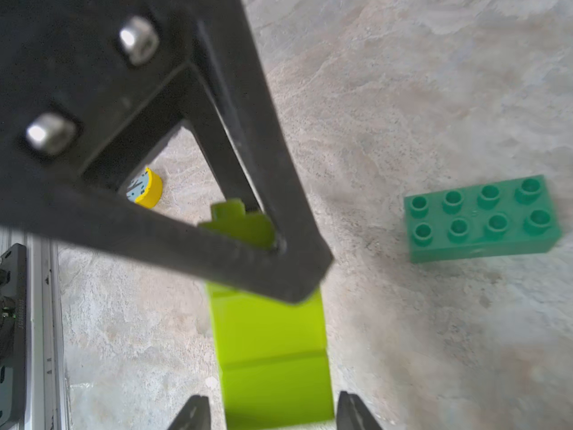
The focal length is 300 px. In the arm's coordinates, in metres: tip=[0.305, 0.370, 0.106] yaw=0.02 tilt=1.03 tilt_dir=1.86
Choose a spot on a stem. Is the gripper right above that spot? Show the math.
Stem: at (274, 345)
Going straight down, the gripper lands at: (273, 406)
Error right in the picture ≈ 0.008 m
Error up in the picture ≈ 0.014 m
Picture right, in the arm's axes = (cos(yaw), sin(yaw)) = (cos(0.02), sin(0.02)) = (1.000, 0.020)
Picture up, in the arm's axes = (-sin(yaw), cos(yaw)) = (-0.020, 1.000)
Move = error right × picture right + error up × picture up = 0.008 × (1.000, 0.020) + 0.014 × (-0.020, 1.000) = (0.008, 0.014) m
Goal = tip + move = (0.305, 0.370) + (0.008, 0.014) = (0.313, 0.384) m
Distance to move = √(0.008² + 0.014²) = 0.016 m
Lined up (within 0.02 m)? 0.016 < 0.02, so yes
